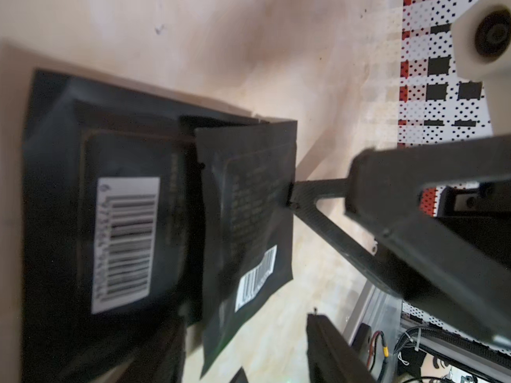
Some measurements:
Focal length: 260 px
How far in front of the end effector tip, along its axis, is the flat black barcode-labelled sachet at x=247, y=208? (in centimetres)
approximately 3.2 centimetres

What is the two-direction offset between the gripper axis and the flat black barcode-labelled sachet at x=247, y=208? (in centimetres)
right: 0.1 centimetres / up: 2.8 centimetres

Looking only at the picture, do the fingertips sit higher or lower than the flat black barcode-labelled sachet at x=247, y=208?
lower

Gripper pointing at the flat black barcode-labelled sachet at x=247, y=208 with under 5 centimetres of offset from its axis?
yes

